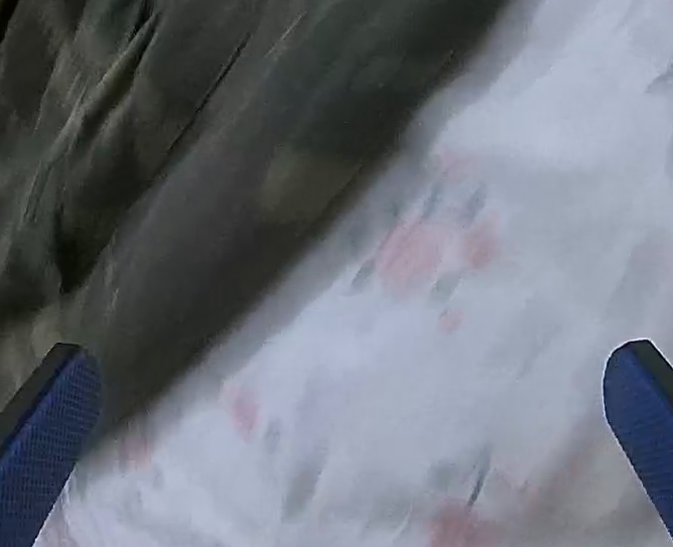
Tell me the distance from the viewpoint to the spot at (114, 143).
(A) 15 centimetres
(B) 23 centimetres
Answer:
B
How far does the camera sit from the spot at (356, 447)?
(A) 2 centimetres
(B) 18 centimetres
(C) 9 centimetres
(D) 5 centimetres
Answer:
B
Tell me the distance from the viewpoint to the spot at (522, 420).
(A) 9 centimetres
(B) 14 centimetres
Answer:
B
How much more distant than the spot at (668, 318) is the spot at (182, 328)?
(A) 4 centimetres
(B) 9 centimetres
Answer:
B
In three-dimensional space, how far apart are the spot at (668, 318) and the spot at (182, 328)?
(A) 31 centimetres
(B) 22 centimetres
(C) 15 centimetres
(D) 10 centimetres
Answer:
C
Checking: how far is the spot at (472, 339) from my camera right now?
(A) 15 centimetres
(B) 9 centimetres
(C) 27 centimetres
(D) 47 centimetres
Answer:
A
How far is it from the spot at (114, 143) over to the spot at (499, 363)?
(A) 9 centimetres
(B) 5 centimetres
(C) 17 centimetres
Answer:
C
